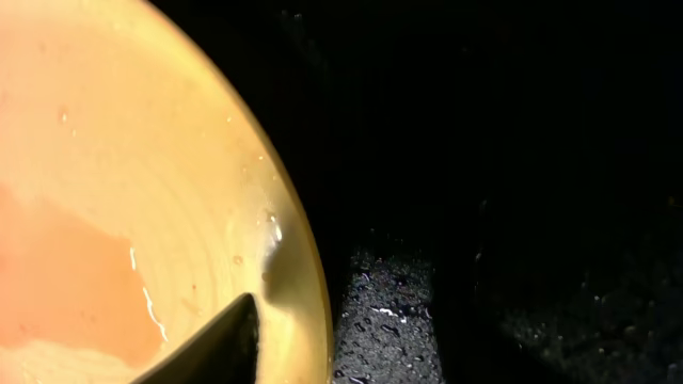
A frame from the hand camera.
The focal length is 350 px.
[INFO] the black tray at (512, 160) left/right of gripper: right
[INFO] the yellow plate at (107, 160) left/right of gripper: left
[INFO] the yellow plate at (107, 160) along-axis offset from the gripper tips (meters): 0.024
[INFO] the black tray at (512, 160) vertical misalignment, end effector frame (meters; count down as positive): -0.044
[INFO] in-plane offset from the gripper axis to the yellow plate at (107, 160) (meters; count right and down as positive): -0.069, -0.037
